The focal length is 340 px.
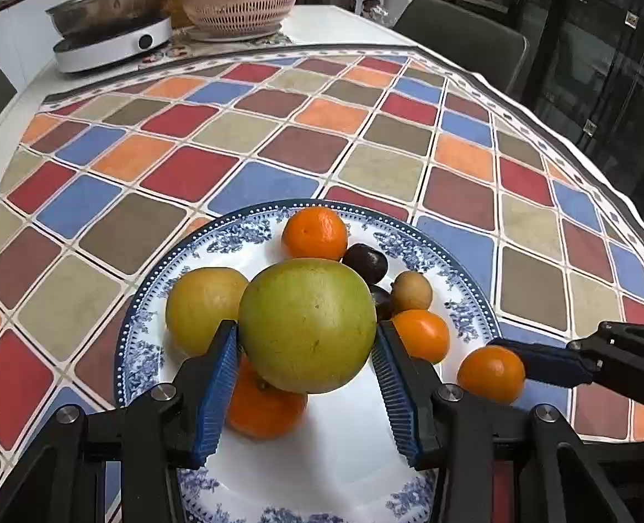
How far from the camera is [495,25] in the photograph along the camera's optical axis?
514 millimetres

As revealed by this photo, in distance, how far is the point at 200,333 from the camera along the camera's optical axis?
14.1cm

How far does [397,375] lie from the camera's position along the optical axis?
0.289 ft

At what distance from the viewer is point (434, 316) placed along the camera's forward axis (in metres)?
0.168

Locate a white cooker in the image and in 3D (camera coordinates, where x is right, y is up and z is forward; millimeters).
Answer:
(112, 47), at (-344, 349, 396)

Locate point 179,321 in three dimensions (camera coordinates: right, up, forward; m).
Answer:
(-0.064, -0.028, 0.141)

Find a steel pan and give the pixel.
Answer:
(106,9)

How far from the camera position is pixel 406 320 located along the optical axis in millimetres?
166

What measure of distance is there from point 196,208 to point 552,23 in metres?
1.471

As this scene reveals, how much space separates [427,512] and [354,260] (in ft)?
0.470

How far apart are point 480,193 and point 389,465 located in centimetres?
24.3

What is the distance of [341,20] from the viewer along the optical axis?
0.700m

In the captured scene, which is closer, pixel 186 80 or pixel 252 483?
pixel 252 483

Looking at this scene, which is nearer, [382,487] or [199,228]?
[382,487]

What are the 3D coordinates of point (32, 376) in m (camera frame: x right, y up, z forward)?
(-0.176, -0.075, 0.143)

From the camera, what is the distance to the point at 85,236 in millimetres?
214

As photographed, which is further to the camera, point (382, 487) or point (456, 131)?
point (456, 131)

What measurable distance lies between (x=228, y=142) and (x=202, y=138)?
0.029 metres

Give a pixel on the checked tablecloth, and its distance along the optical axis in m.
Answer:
[288,144], 0.302 m

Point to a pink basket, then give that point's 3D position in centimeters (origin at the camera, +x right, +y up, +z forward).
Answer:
[239,9], at (-13.3, 41.7, 43.6)

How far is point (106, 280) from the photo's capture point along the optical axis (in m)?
0.193
